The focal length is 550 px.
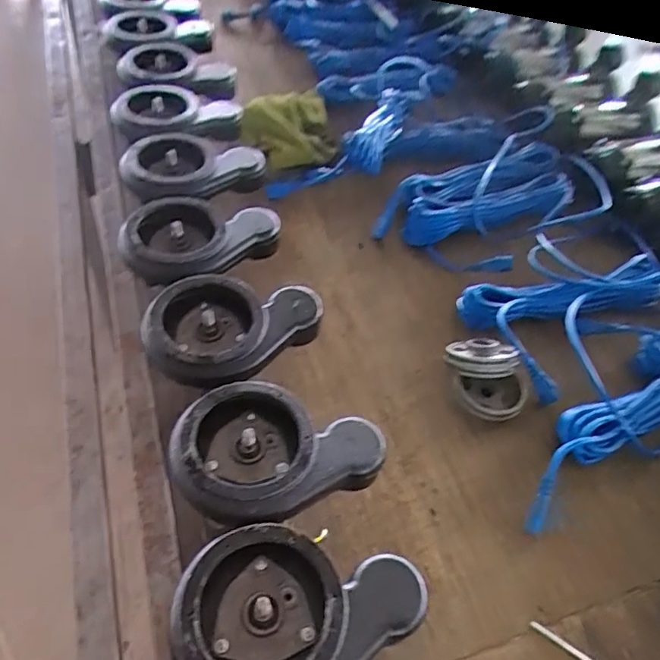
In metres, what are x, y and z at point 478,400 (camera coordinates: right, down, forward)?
(0.199, 0.095, 0.740)

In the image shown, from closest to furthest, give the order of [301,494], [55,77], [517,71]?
[301,494]
[55,77]
[517,71]

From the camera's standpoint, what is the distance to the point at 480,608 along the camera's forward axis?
0.56m

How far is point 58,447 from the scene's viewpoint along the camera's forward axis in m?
1.70

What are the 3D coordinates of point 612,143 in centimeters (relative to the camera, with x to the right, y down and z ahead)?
(57.9, -38.2, 113.1)

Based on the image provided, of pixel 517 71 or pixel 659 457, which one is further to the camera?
pixel 517 71

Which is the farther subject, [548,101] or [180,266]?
[548,101]

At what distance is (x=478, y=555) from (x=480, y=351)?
0.26 metres

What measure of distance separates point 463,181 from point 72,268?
71.9 cm

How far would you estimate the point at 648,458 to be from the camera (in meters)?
0.71

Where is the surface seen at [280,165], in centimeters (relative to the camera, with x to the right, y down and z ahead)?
(-9.1, -30.0, 100.6)

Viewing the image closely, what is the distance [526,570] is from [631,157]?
0.81 m

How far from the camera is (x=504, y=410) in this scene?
711 millimetres

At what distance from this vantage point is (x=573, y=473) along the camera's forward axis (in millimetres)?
659

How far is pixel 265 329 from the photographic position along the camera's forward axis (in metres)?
0.53

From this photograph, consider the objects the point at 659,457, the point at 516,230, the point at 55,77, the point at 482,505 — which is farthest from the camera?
the point at 55,77

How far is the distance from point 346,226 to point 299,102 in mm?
375

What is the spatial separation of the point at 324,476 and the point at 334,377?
26.8 cm

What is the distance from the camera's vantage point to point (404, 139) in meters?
1.12

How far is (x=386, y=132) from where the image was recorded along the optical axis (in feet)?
3.53

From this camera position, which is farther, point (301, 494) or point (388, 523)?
point (388, 523)

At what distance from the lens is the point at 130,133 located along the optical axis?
78.4cm

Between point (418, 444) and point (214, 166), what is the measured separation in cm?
43.1
